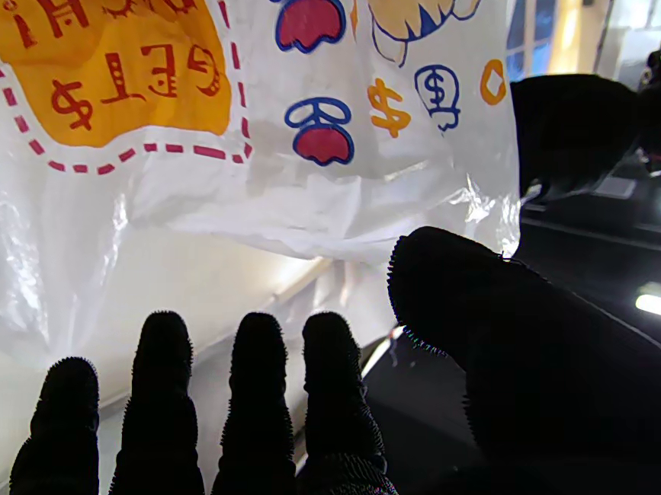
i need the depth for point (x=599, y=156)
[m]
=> Maybe 0.302 m.
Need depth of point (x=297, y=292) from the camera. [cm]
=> It's roughly 71.8 cm from the lens.
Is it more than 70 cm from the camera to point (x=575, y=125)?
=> no
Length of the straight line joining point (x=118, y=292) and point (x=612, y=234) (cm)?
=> About 347.4 cm, straight-line.
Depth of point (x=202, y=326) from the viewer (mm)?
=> The depth is 541 mm.
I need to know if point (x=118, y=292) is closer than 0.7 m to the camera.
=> yes
